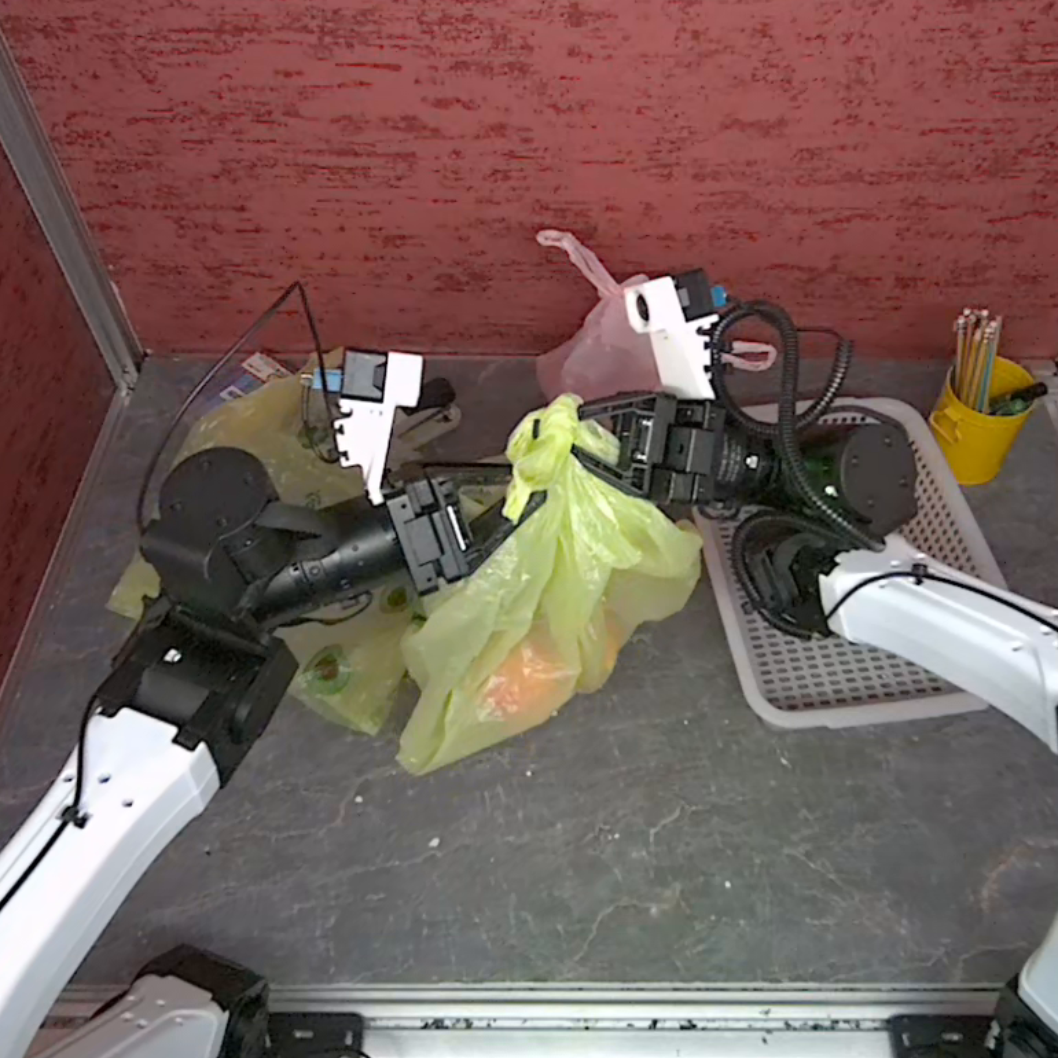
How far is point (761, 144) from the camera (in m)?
1.02
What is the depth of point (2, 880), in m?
0.45
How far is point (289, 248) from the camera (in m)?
1.14
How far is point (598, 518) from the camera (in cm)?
59.9
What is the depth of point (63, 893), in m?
0.45
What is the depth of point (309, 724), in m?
0.93
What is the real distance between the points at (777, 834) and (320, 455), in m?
0.55
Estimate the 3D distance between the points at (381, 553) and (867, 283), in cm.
78.7
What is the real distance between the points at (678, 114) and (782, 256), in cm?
22.4
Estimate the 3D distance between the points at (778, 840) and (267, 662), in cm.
52.9
